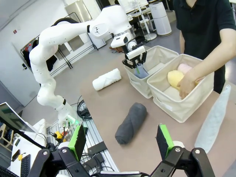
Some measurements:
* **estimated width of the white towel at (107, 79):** 9 centimeters.
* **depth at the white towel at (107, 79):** 93 centimeters.
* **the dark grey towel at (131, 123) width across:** 8 centimeters.
